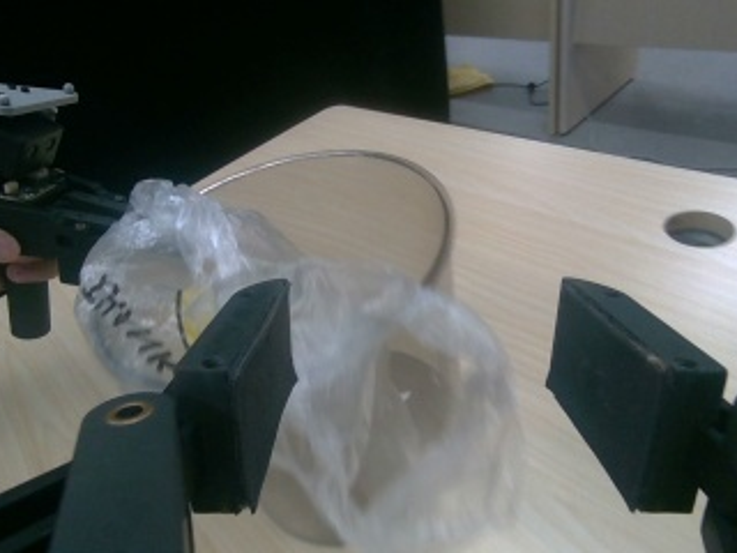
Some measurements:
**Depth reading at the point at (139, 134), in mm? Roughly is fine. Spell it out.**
Nine hundred fifty-one millimetres

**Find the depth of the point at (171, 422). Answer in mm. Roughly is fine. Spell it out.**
Sixty-four millimetres

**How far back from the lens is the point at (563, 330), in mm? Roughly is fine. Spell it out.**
One hundred millimetres

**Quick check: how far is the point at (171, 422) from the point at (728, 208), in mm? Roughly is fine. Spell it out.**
Four hundred eighty millimetres

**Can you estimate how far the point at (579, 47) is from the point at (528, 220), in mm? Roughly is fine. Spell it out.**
One thousand four hundred forty-two millimetres

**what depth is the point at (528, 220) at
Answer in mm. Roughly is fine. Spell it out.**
Four hundred fifty-four millimetres

